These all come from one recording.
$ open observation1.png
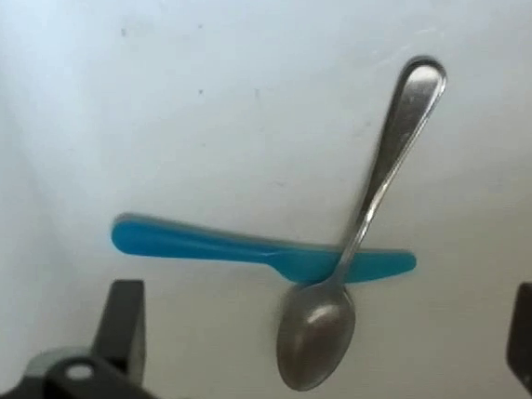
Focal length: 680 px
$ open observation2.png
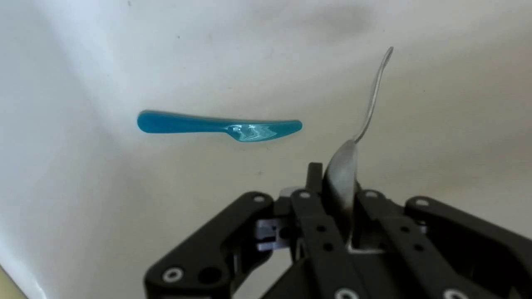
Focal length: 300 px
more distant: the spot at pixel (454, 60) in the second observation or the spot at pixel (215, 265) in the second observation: The spot at pixel (454, 60) in the second observation
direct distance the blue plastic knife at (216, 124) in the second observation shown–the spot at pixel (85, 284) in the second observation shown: 184 millimetres
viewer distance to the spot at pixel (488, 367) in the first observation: 415 millimetres
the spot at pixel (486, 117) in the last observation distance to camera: 337 millimetres
